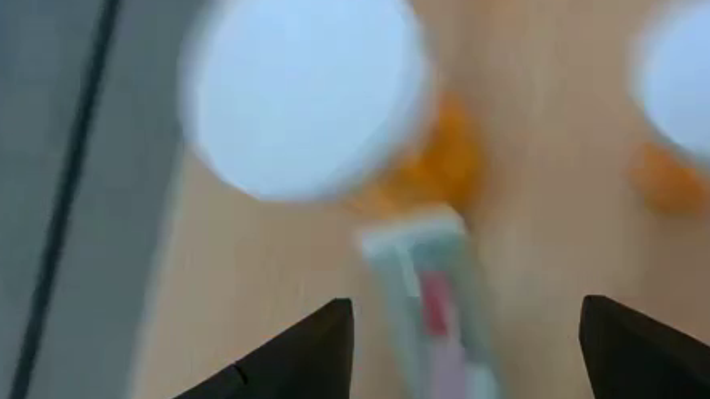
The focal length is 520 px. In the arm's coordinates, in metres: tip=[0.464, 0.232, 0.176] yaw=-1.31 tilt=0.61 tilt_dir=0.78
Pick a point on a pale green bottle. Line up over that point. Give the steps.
Pale green bottle: pixel (439, 345)
Where the gripper would land: (492, 321)
Gap right in the image ≈ -0.014 m
Gap up in the image ≈ -0.006 m
Image right, in the arm's axes = (cos(yaw), sin(yaw)) = (cos(-1.31), sin(-1.31)) = (0.258, -0.966)
Image up, in the arm's axes = (-sin(yaw), cos(yaw)) = (0.966, 0.258)
Move = gap right × image right + gap up × image up = -0.014 × (0.258, -0.966) + (-0.006) × (0.966, 0.258) = (-0.009, 0.012) m
Target = tip + move = (0.464, 0.232) + (-0.009, 0.012) = (0.455, 0.244) m
Length of the move = √((-0.009)² + 0.012²) = 0.015 m
Lined up before moving (within 0.02 m)? 0.015 < 0.02, so yes
